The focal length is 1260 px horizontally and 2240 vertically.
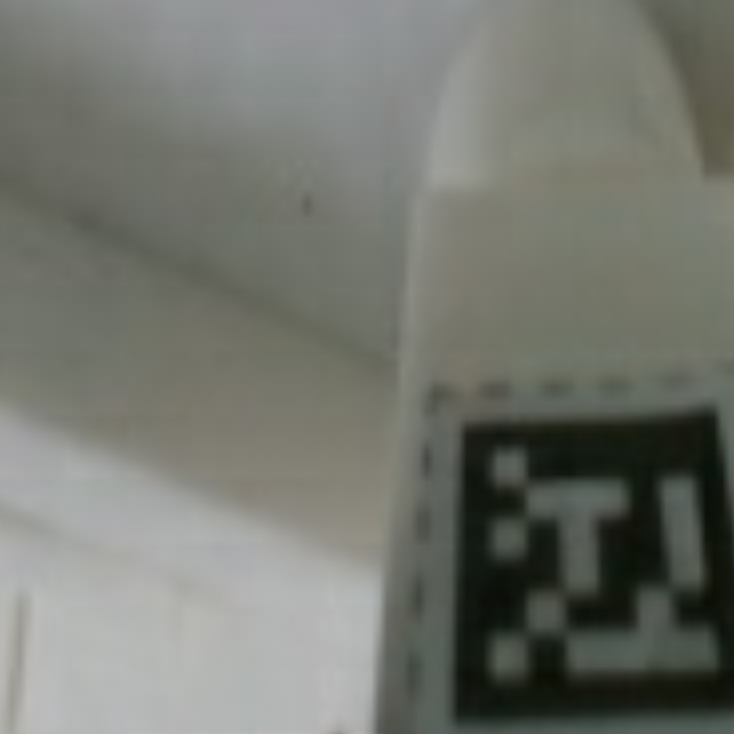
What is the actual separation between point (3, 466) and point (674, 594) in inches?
3.30

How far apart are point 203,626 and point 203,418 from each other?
0.013 metres

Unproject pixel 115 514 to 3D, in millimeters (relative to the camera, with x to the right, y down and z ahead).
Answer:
(-26, 9, 139)

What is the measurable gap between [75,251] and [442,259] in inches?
2.69

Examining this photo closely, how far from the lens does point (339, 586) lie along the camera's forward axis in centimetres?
14.0

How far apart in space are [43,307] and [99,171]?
1.2 cm

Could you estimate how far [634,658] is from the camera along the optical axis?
0.245ft

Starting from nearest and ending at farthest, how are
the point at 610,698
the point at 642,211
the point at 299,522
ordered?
the point at 610,698 < the point at 642,211 < the point at 299,522

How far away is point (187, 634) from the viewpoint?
143mm

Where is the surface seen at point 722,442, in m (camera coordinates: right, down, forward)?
(0.024, 0.003, 0.084)

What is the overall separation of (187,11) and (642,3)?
5.3 cm

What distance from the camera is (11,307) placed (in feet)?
0.480

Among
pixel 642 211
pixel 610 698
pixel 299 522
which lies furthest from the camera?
pixel 299 522

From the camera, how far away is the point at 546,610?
0.255ft

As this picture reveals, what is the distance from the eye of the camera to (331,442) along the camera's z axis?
0.488 ft

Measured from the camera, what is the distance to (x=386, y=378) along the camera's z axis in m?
0.157

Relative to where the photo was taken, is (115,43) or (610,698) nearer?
(610,698)

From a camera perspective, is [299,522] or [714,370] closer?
[714,370]

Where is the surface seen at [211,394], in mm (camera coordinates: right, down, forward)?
(-18, 2, 147)

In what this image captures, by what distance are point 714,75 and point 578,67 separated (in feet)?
0.076

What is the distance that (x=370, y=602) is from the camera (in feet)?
0.460

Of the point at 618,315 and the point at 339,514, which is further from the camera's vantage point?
the point at 339,514

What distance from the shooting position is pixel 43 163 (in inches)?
6.10
